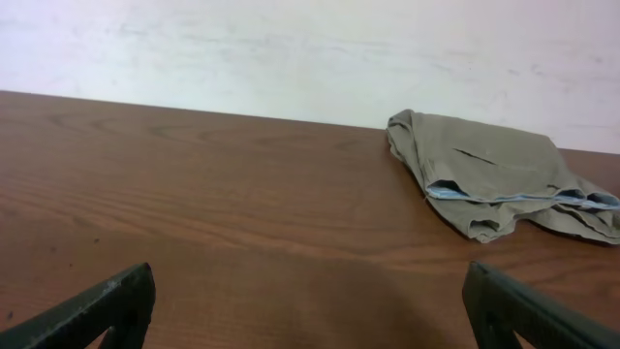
**left/right distance from the fingertips to the khaki cloth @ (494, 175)
Measure in centimeters. Positive means left.**
-25.9

**Along the gripper's forward direction, how far do the fingertips have left to the khaki cloth? Measure in centimeters.**
32.6

